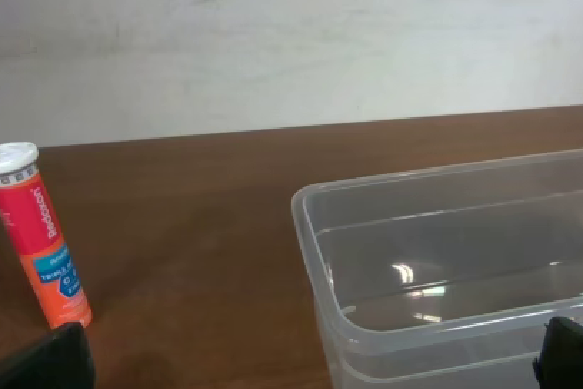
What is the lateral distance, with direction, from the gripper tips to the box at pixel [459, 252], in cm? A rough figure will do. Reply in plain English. To line the gripper up with the box at pixel [459, 252], it needs to move 10 cm to the right.
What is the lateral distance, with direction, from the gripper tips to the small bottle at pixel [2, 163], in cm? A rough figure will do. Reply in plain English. To line the gripper up with the small bottle at pixel [2, 163], it needs to move 18 cm to the left.
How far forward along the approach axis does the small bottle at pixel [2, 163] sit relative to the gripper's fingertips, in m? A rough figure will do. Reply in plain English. The forward offset of the small bottle at pixel [2, 163] from the gripper's fingertips along the approach axis is 0.16 m.
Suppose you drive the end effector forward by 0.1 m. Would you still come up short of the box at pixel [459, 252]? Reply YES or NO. YES
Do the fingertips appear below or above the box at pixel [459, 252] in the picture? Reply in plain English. In the picture, the fingertips are below the box at pixel [459, 252].
